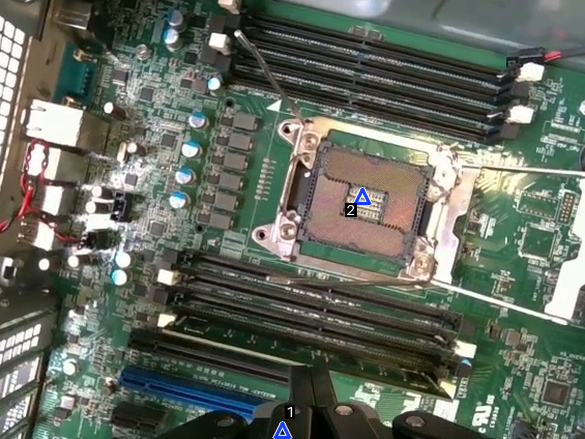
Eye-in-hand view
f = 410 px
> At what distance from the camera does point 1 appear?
That's 9 centimetres.
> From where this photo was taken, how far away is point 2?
21 centimetres or so.
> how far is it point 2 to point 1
Somewhere around 14 centimetres.
